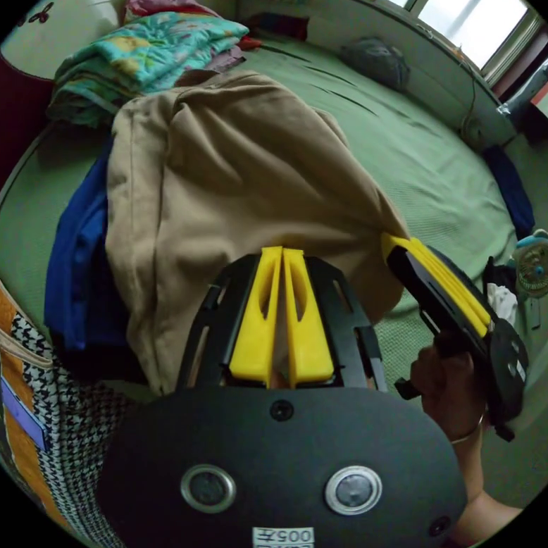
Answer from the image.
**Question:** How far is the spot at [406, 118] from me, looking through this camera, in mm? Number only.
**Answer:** 538

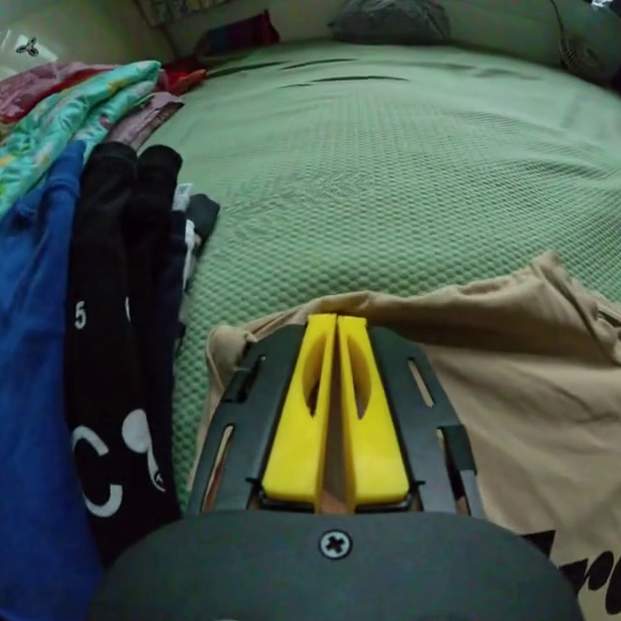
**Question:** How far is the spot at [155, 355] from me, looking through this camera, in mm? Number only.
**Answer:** 125

